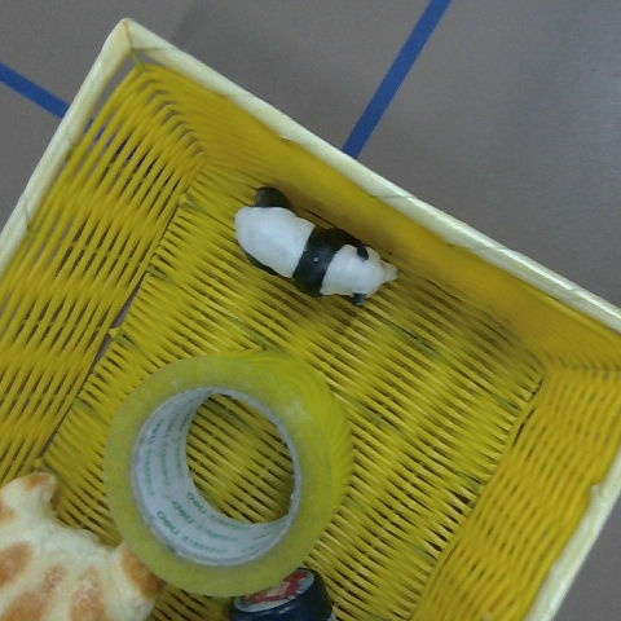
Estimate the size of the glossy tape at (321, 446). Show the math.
True size ≈ 11.9 cm
Opposite edges: (104, 488), (350, 462)
Size in pixels = √((350 − 104)² + (488 − 462)²) = 247 px
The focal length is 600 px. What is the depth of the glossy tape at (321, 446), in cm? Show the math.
Depth = focal length × true size / size in pixels = 600 × 11.9 / 247 = 28.9 cm
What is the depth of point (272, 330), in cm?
32.9
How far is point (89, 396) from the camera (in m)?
0.34
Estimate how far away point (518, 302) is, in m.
0.27
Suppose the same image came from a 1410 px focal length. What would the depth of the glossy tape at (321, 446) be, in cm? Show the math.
Depth = focal length × true size / size in pixels = 1410 × 11.9 / 247 = 67.9 cm
